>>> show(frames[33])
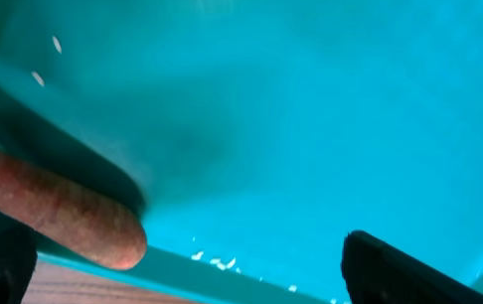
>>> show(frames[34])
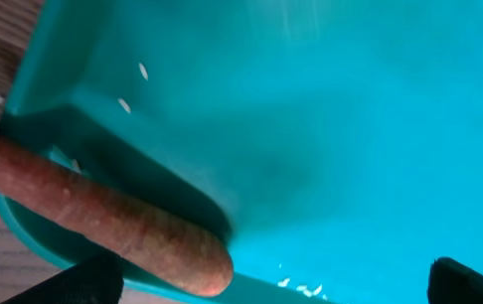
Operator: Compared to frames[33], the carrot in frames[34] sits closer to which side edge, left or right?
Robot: right
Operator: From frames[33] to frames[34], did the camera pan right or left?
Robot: left
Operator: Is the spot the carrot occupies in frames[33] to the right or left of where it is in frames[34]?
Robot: left
